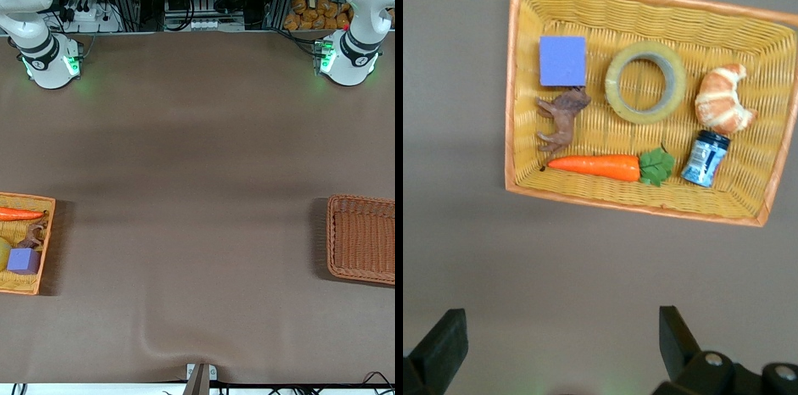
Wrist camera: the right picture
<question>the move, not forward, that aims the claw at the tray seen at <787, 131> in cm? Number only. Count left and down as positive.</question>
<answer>[-29.2, -11.0]</answer>
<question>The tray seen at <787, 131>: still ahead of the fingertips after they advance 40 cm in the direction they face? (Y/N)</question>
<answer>N</answer>
